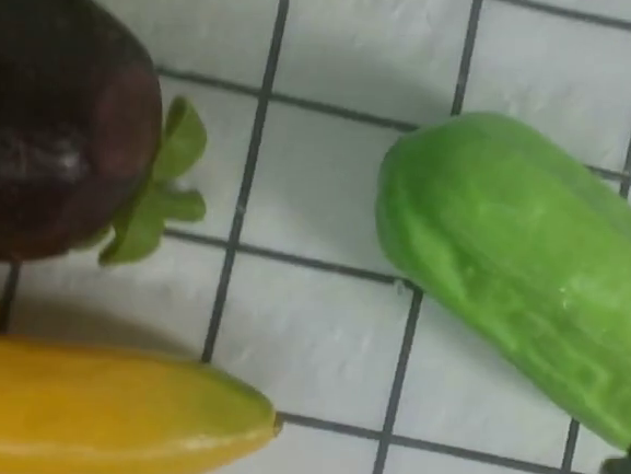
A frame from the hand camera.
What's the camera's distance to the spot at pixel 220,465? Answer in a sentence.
The depth is 231 millimetres.
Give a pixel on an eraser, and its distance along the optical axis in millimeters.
I can't find the eraser in this picture.
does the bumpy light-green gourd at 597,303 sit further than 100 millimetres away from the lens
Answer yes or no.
Yes
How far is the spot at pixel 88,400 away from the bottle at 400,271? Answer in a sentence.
This image doesn't seem to have a bottle in it.
